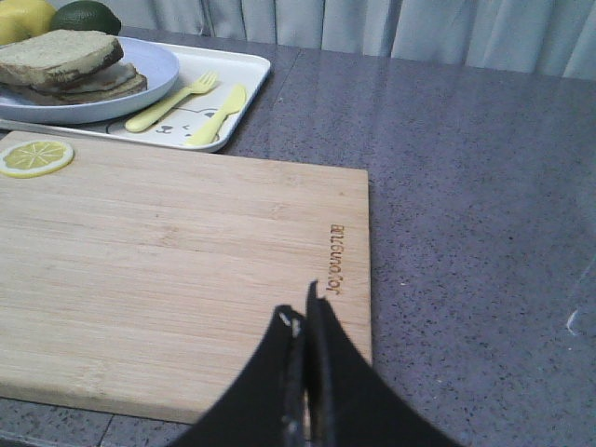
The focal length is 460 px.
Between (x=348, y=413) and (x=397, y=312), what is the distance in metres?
0.242

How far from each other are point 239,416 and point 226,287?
0.727 feet

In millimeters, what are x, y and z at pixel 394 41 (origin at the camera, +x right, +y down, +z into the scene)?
(151, -260, 699)

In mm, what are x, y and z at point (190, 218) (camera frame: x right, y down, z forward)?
(-77, 4, 339)

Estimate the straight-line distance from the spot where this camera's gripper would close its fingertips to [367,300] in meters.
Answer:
0.176

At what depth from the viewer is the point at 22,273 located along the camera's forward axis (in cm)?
28.7

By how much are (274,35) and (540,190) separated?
18.30 inches

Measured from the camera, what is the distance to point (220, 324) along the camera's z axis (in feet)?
0.868

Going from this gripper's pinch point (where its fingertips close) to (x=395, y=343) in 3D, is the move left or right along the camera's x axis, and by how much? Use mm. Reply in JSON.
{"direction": "right", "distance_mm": 58}

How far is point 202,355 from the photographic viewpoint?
0.248 m

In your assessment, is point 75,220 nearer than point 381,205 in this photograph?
Yes

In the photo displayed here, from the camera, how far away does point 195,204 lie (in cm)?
35.2

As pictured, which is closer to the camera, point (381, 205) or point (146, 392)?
point (146, 392)

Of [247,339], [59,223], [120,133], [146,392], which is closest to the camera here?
[146,392]

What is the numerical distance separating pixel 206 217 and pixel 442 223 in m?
0.192

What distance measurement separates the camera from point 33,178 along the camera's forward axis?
36.7cm

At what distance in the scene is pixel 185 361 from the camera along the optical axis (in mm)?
244

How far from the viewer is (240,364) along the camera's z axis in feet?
0.803

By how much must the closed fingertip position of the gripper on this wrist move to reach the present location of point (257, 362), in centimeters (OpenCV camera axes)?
(-1.0, -0.4, -3.2)

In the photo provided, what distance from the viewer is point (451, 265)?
1.113 ft

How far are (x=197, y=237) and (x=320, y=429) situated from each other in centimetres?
26.3

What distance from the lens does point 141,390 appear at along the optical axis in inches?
9.09

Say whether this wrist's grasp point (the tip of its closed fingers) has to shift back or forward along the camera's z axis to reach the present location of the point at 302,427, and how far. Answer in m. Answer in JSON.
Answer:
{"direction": "back", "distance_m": 0.041}

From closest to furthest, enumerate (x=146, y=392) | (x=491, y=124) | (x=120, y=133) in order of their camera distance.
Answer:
(x=146, y=392) < (x=120, y=133) < (x=491, y=124)

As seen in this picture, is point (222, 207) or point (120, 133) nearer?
point (222, 207)

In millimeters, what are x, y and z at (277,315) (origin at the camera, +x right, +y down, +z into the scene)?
(-4, 24, 106)

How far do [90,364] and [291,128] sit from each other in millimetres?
328
